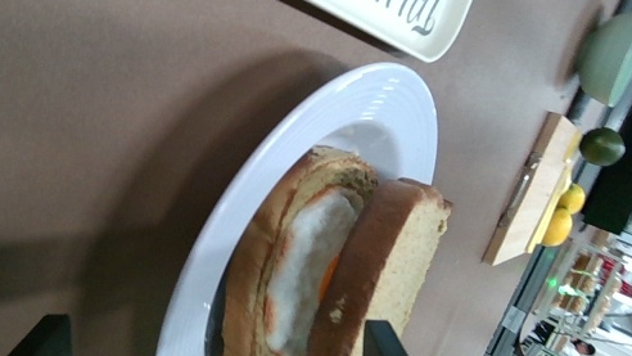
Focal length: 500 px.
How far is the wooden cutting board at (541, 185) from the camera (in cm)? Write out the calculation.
True size ≈ 23.3 cm
Edge pixels: (506, 260), (571, 123)
Size in the image = √((571 − 506)² + (260 − 123)²) = 152 px
Depth = focal length × true size / size in the image = 500 × 23.3 / 152 = 76.6 cm
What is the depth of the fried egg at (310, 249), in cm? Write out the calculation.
True size ≈ 8.2 cm
Edge pixels: (273, 350), (335, 185)
Size in the image = √((335 − 273)² + (350 − 185)²) = 176 px
Depth = focal length × true size / size in the image = 500 × 8.2 / 176 = 23.3 cm
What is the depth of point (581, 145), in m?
0.869
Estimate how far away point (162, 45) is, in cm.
17.2
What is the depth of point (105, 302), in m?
0.198
